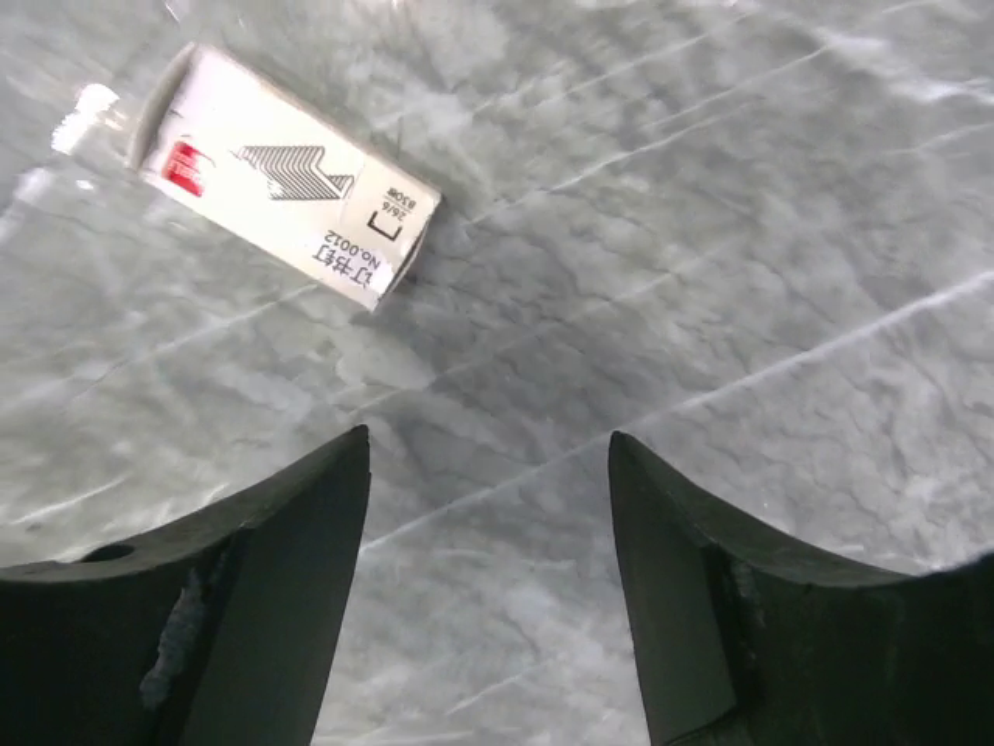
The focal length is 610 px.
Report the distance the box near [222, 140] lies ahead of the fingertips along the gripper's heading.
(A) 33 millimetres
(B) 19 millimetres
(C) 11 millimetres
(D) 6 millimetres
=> A
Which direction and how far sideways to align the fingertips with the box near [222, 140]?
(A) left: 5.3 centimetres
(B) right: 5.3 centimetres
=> A
